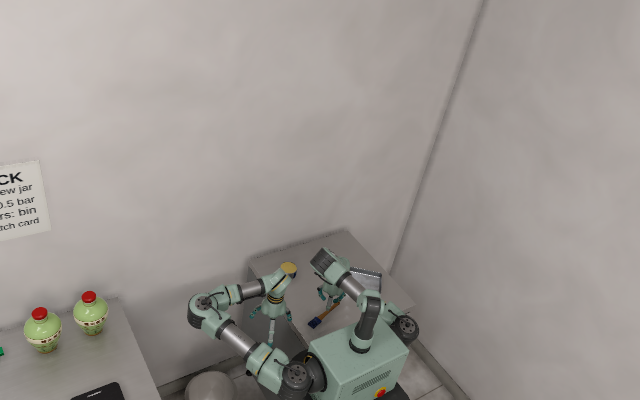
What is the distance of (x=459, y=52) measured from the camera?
251.6 centimetres

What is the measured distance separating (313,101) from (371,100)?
32.4 cm

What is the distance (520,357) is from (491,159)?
102.1 cm

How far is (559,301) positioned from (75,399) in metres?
2.045

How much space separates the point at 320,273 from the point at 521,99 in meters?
1.232

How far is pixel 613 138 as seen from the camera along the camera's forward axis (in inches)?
80.21

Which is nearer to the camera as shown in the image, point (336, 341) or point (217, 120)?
point (336, 341)

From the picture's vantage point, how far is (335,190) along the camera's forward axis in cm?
262.1

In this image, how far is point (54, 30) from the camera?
4.903 ft

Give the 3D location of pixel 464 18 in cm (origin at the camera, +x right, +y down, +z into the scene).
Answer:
(66.0, -83.0, 239.5)

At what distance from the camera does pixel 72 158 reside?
69.06 inches

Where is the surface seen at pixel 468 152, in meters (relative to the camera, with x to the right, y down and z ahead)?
(0.754, -0.241, 2.659)

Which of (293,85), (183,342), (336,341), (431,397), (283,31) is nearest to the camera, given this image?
(336,341)

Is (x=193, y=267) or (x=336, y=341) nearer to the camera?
(x=336, y=341)

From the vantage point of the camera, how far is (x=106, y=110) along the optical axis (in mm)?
1720

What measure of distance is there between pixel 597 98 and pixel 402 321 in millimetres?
1179

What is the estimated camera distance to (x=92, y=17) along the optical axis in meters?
1.529

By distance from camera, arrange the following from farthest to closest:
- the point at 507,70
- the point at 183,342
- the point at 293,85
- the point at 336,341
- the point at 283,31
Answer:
1. the point at 183,342
2. the point at 507,70
3. the point at 293,85
4. the point at 283,31
5. the point at 336,341

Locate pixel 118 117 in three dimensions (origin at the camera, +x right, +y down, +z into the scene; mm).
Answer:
(-676, -277, 1757)

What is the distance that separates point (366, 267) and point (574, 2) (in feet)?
4.844

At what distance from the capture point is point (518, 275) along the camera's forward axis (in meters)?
2.563

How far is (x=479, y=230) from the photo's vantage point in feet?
8.892

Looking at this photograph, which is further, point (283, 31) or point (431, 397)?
point (431, 397)
